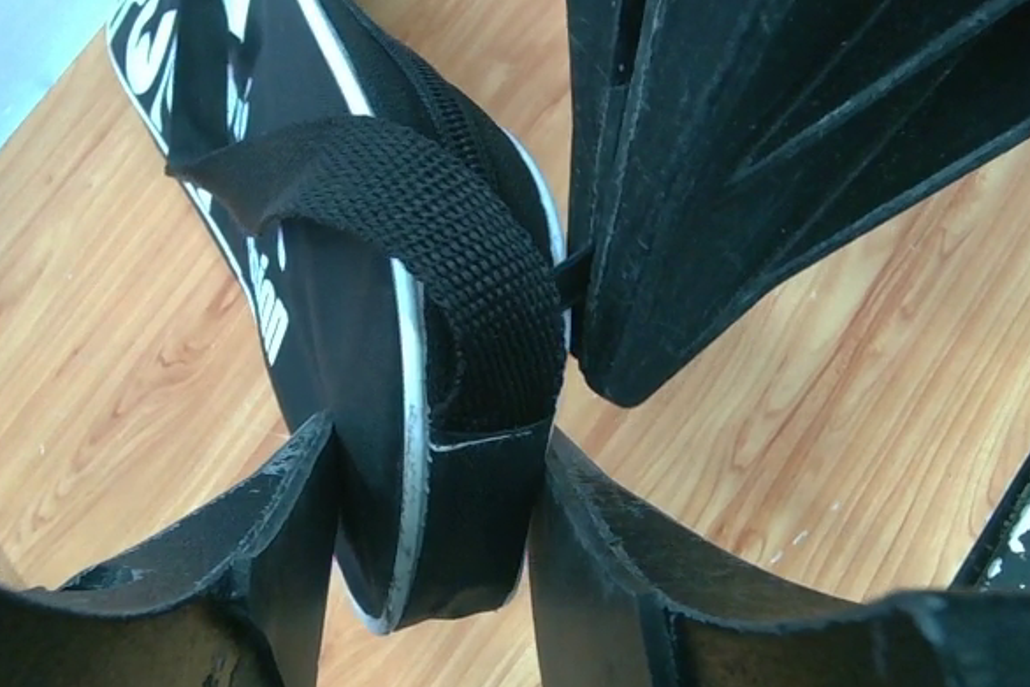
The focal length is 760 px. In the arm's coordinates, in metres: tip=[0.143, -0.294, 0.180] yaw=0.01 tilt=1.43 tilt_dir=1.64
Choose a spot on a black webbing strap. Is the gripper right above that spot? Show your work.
Black webbing strap: at (438, 232)
Where the gripper would land: (433, 433)
Offset right in the picture ≈ 0.027 m
Offset up in the picture ≈ 0.000 m
Picture right, in the arm's axes = (cos(yaw), sin(yaw)) = (cos(0.01), sin(0.01)) = (1.000, 0.010)
Picture up, in the arm's axes = (-sin(yaw), cos(yaw)) = (-0.010, 1.000)
Move = offset right * picture right + offset up * picture up = 0.027 * (1.000, 0.010) + 0.000 * (-0.010, 1.000) = (0.027, 0.000) m
New position = tip + move = (0.143, -0.294) + (0.027, 0.000) = (0.170, -0.294) m
Distance to move = sqrt(0.027^2 + 0.000^2) = 0.027 m
Lined up (within 0.02 m)? 0.027 >= 0.02, so no
